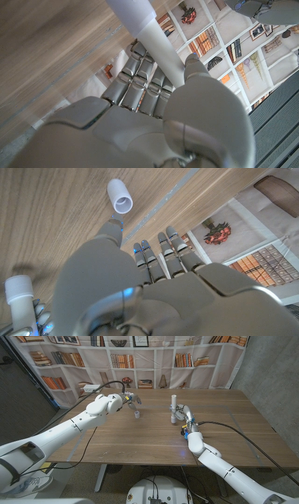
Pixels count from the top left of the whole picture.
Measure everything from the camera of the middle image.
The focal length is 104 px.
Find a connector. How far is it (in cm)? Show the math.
Location: (119, 196)
Edges: (110, 200), (128, 191)
Size in pixels = √((128 - 110)² + (200 - 191)²) = 20 px
Real size ≈ 3.1 cm
Depth = focal length × real size / size in pixels = 104 × 3.1 / 20 = 16.1 cm
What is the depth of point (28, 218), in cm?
16.8
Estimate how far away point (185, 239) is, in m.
0.486
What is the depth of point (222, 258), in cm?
39.7
